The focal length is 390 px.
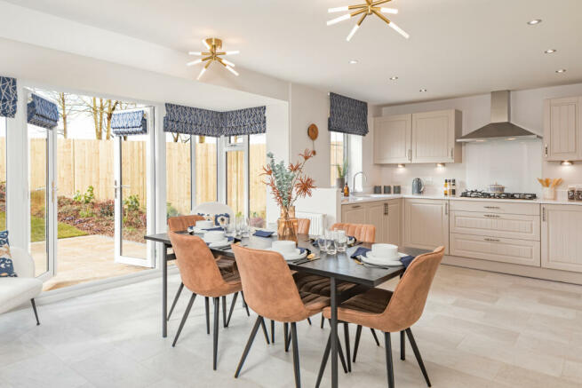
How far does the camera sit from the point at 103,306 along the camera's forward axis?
3471mm

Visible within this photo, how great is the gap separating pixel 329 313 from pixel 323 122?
3.53 metres

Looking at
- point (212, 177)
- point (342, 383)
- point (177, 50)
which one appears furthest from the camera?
point (212, 177)

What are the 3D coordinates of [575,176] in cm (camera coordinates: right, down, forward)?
(354, -22, 482)

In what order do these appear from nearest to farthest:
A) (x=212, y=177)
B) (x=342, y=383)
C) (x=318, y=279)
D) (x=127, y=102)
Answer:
(x=342, y=383)
(x=318, y=279)
(x=127, y=102)
(x=212, y=177)

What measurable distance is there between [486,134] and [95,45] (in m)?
4.62

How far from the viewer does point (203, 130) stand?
523 cm

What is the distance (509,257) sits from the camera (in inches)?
185

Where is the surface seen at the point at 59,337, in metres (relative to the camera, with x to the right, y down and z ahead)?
(-1.69, 1.05, 2.81)

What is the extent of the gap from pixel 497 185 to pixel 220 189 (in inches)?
151

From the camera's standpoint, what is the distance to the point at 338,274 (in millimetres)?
1900

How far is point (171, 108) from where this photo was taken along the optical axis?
15.4ft

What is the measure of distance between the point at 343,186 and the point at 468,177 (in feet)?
6.26

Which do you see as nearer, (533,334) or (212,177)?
(533,334)

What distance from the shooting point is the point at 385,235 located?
5.33 metres

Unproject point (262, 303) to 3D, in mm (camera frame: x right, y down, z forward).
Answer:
(-152, 586, 2074)

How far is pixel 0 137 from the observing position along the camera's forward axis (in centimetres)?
341

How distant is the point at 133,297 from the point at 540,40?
14.2ft

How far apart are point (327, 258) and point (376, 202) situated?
309 centimetres

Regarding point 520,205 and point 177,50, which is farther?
point 520,205

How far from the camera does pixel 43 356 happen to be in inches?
99.3

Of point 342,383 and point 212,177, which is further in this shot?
point 212,177

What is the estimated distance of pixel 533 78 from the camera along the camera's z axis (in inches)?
179
